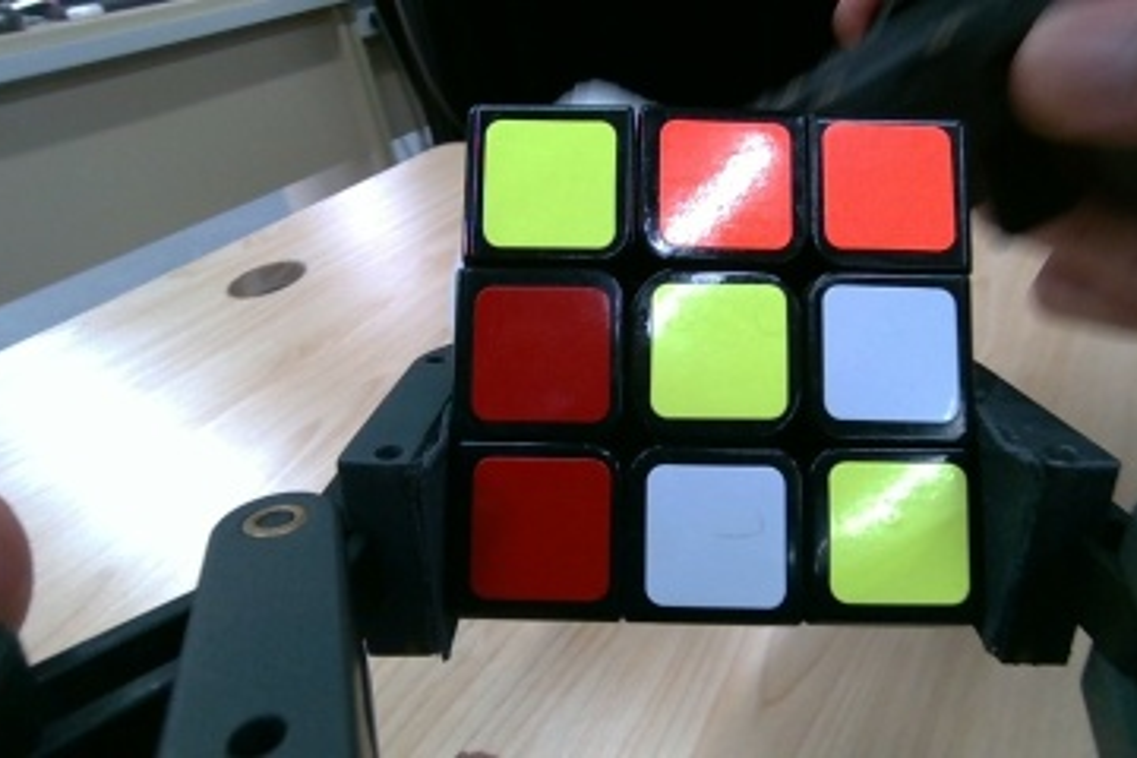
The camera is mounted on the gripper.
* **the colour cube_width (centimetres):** 6.1
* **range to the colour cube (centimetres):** 7.9
